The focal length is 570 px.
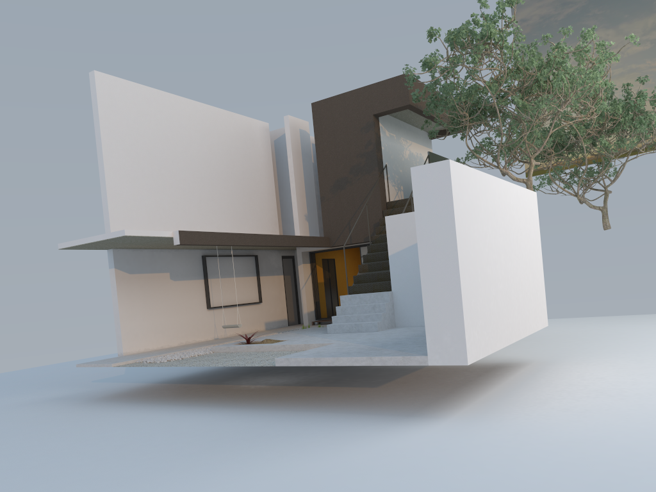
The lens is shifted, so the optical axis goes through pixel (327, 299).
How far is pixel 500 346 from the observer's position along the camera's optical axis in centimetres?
754

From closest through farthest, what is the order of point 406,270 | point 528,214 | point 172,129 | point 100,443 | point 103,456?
point 103,456, point 100,443, point 528,214, point 406,270, point 172,129

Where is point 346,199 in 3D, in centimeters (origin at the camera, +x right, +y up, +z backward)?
(48, 253, -1430)

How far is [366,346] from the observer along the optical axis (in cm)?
844

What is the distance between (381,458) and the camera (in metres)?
5.42

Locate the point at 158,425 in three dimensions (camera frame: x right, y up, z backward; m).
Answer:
(-2.34, -1.75, -7.82)

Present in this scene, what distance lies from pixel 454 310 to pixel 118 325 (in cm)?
764

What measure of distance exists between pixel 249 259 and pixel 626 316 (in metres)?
11.1

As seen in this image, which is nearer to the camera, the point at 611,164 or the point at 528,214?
the point at 528,214

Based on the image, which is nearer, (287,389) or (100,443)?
(100,443)

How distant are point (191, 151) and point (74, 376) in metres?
6.64

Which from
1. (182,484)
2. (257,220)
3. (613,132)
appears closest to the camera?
(182,484)

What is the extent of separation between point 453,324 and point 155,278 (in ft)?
25.7

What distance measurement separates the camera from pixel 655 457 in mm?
4733

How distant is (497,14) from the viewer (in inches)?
376

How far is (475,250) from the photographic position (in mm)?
6951

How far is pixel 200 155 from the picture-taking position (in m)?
13.7

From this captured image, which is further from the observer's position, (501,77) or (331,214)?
(331,214)

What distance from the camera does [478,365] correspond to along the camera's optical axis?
34.0ft

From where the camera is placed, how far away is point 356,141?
14.0m

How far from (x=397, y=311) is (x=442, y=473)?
668cm

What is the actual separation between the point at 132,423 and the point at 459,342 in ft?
15.8

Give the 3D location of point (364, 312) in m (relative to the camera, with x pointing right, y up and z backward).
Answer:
(0.74, -0.27, -11.38)
